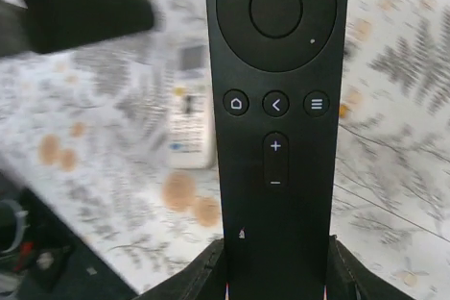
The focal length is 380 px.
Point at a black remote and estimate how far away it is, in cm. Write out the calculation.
Pixel: (276, 109)
Edge pixels: (217, 144), (336, 144)
Span in the image = 336 - 217 = 119 px
Actual span ~ 3.7 cm
Distance from the camera = focal length * actual span / span in the image = 380 * 3.7 / 119 = 11.8 cm
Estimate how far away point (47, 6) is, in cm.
19.6
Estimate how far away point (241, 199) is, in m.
0.126
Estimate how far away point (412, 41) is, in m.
0.293
